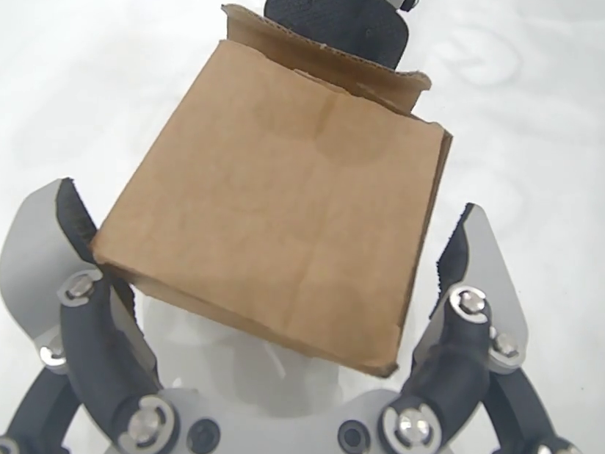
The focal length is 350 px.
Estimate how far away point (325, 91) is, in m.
0.116
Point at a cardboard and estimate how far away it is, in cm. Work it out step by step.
Position in the image: (277, 209)
Edge pixels: (158, 138), (424, 236)
Apparent size = sqrt((424 - 158)^2 + (236 - 138)^2) = 283 px
True size ≈ 8.5 cm
Distance from the camera = focal length * true size / apparent size = 350 * 8.5 / 283 = 10.5 cm
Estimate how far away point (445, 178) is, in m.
0.210
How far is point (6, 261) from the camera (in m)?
0.082
